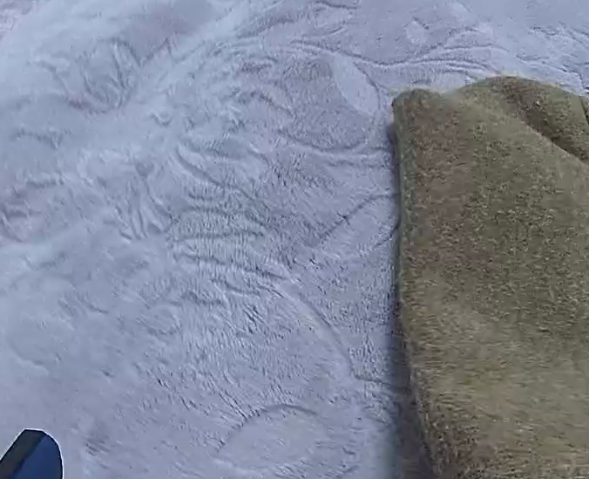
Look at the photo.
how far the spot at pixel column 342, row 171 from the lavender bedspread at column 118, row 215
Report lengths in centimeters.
7.4
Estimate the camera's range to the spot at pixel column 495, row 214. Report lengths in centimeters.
14.9
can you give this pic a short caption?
fabric on a fuzzy embossed blanket
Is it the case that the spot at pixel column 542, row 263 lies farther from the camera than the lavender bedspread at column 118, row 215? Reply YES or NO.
NO
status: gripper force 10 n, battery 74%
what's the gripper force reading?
10 n
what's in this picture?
a fuzzy pale lavender blanket with an embossed leafy pattern, with a brownish-olive piece of fabric on the right and a bit of something dark blue in the bottom left corner.
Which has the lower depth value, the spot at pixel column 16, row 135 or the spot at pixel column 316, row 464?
spot at pixel column 316, row 464
